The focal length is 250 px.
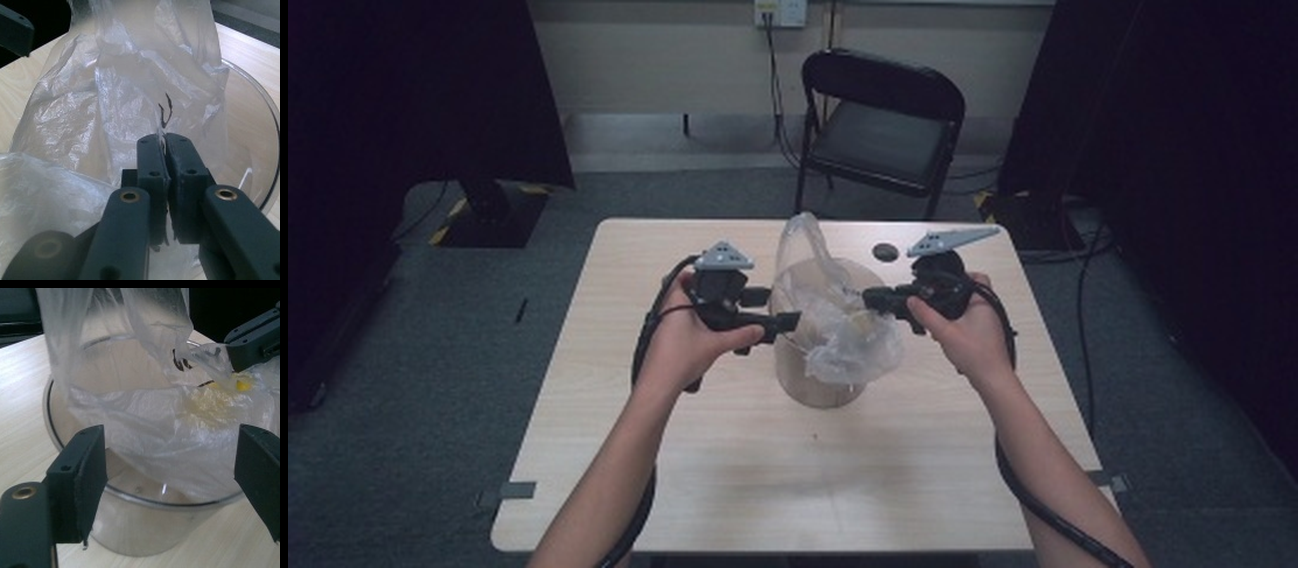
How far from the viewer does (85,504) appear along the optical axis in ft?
0.245

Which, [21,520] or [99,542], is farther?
[99,542]

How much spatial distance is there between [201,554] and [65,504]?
24.5 cm

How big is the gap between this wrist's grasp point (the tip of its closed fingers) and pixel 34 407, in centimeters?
29.9

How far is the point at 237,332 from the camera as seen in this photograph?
0.180 m

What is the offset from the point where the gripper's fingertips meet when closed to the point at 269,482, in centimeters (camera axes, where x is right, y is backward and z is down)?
(2.5, 4.0, 0.8)

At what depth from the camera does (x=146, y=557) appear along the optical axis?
0.257m

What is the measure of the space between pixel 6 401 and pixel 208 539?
320 mm

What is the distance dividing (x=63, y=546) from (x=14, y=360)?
0.309m

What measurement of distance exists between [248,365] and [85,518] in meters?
0.154

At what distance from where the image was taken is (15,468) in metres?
0.300

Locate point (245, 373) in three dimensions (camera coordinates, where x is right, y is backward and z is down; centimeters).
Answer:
(8.1, -19.1, -4.2)

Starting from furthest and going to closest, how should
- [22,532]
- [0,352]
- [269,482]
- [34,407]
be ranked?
[0,352], [34,407], [269,482], [22,532]

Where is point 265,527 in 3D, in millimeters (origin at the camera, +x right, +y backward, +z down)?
(151, -297, 120)

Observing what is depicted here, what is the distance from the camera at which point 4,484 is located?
0.286 meters

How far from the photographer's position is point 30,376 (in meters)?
0.402

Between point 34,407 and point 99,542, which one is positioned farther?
point 34,407

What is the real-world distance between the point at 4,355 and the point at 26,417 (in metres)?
0.149

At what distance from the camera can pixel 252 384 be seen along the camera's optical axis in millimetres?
194

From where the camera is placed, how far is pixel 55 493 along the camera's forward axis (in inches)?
2.70

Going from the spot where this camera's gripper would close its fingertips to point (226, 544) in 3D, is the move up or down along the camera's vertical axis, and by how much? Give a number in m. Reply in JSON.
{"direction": "down", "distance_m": 0.122}

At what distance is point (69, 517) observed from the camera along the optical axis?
2.73 inches

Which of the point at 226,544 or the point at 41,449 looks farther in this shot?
the point at 41,449

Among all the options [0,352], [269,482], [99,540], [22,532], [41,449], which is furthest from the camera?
[0,352]

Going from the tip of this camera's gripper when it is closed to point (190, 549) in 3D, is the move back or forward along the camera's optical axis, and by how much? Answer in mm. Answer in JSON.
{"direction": "forward", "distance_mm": 157}

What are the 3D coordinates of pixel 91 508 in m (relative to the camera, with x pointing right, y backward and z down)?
(-0.015, -0.080, 0.025)

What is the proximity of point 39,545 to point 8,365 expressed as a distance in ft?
1.398
